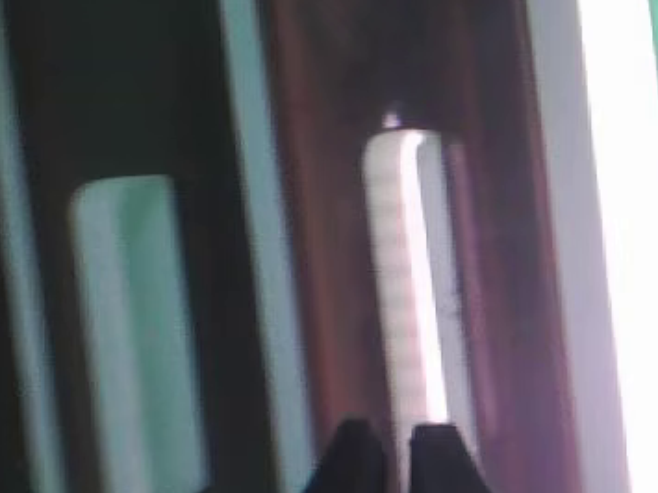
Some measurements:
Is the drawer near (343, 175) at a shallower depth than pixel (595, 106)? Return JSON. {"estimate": false}
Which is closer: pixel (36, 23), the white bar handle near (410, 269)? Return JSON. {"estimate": "white bar handle near (410, 269)"}
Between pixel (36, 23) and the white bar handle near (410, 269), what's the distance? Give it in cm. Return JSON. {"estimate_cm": 16.2}
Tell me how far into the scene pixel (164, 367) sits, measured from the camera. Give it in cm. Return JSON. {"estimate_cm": 28.7}
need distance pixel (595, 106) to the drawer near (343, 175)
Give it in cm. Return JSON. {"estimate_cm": 7.8}
